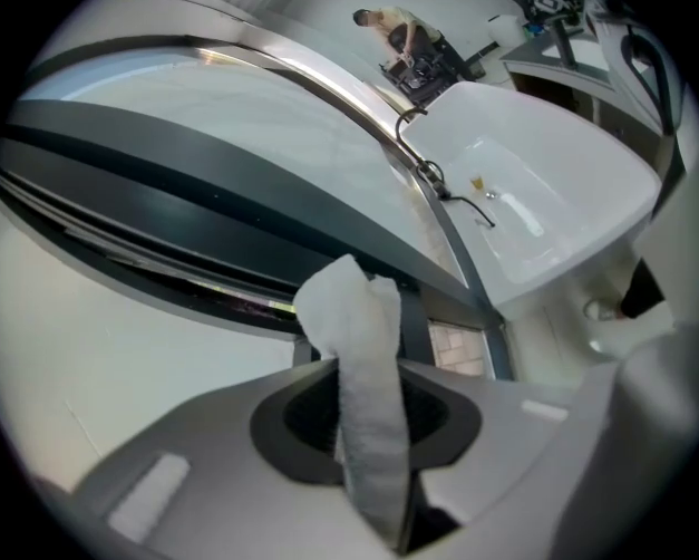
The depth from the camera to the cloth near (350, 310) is 9.9 centimetres.
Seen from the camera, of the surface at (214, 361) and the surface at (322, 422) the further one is the surface at (214, 361).
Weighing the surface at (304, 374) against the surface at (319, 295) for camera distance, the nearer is the surface at (304, 374).
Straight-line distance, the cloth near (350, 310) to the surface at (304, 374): 4.3 centimetres.
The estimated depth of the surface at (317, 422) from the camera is 7.3 centimetres.
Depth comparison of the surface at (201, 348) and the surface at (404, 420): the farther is the surface at (201, 348).
